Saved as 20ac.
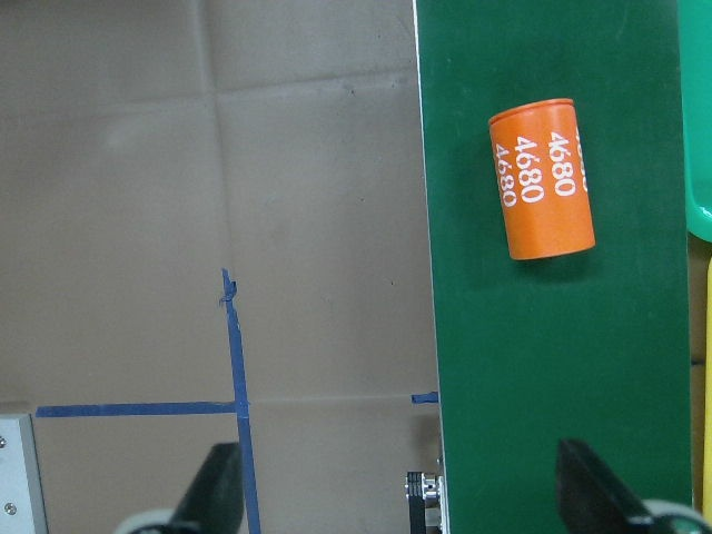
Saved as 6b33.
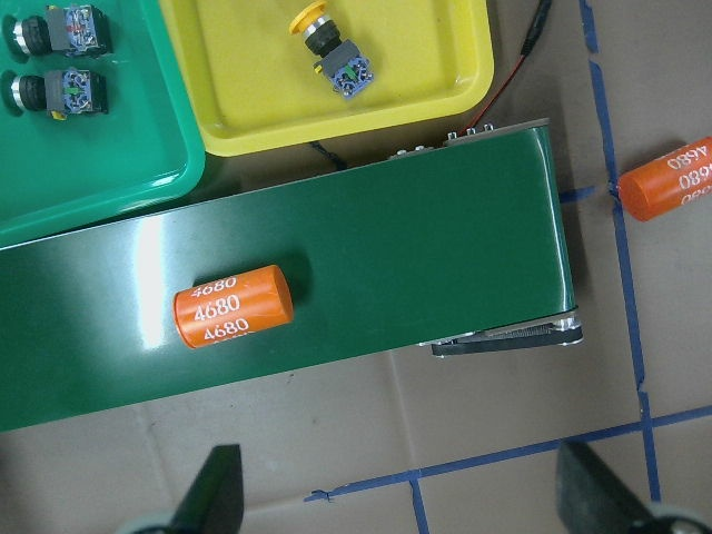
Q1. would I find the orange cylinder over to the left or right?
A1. Left

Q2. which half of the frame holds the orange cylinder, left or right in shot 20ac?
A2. Right

